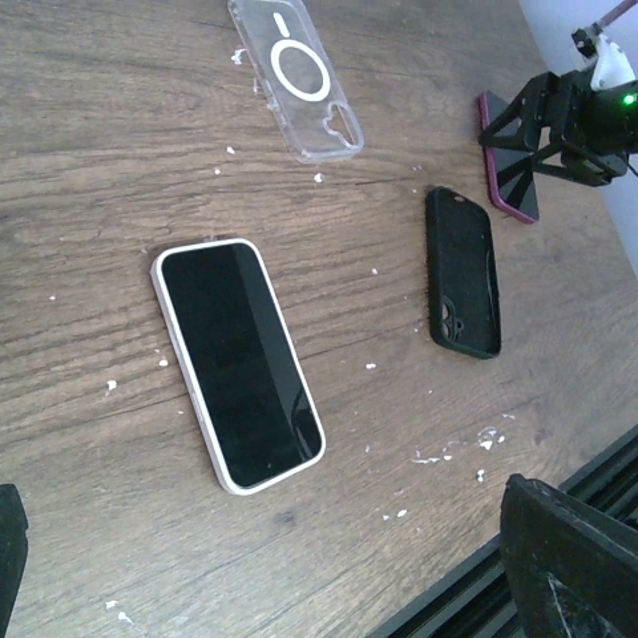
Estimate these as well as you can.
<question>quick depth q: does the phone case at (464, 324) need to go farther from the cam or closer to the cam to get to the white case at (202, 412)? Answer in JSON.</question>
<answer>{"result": "closer"}</answer>
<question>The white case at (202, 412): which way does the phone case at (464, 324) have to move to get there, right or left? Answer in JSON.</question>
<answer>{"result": "left"}</answer>
